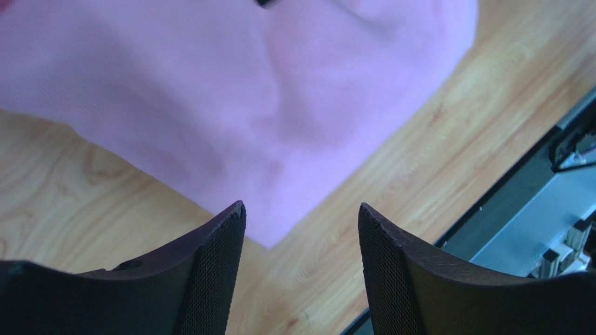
How far forward along the gripper's axis does the pink cloth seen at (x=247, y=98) sit relative to the gripper's fingertips? (in cm)
5.9

Horizontal alignment with the pink cloth requires moving which way, left or right?
left

